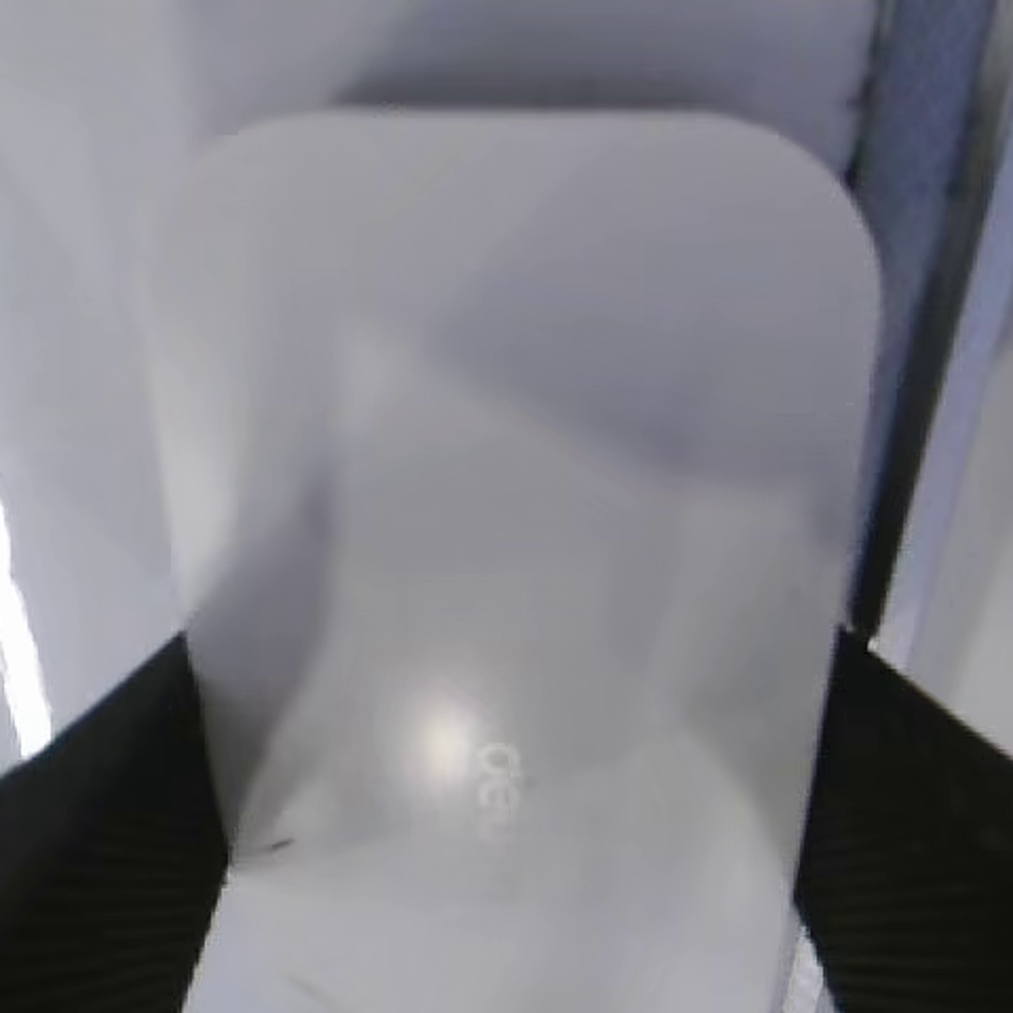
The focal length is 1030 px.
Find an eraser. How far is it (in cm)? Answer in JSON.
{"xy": [509, 463], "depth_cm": 9.0}
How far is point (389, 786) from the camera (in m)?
0.104
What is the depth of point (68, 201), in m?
0.112
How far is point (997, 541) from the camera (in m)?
0.128
